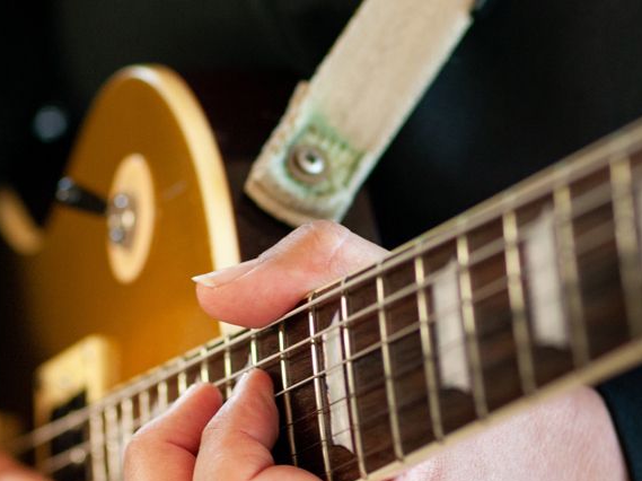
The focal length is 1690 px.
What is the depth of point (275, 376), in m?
0.495
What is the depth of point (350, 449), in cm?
46.9
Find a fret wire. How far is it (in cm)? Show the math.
Location: (428, 350)
Edge pixels: (416, 258), (437, 440)
Size in pixels = √((437 − 416)² + (440 − 258)²) = 183 px
Actual size ≈ 4.9 cm
Distance = focal length × actual size / size in pixels = 1690 × 4.9 / 183 = 45.3 cm
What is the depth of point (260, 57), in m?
0.621
